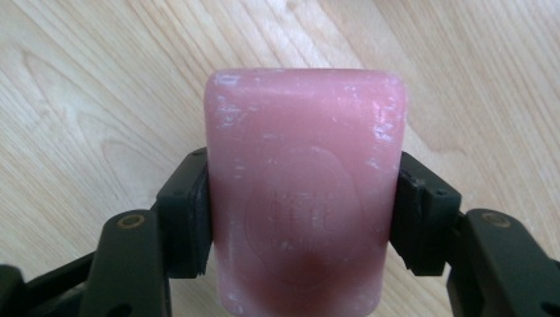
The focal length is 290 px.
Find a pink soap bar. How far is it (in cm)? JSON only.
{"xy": [305, 124], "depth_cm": 7.0}
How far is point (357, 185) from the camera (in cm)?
7.5
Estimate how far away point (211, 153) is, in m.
0.075
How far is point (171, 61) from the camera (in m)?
0.121
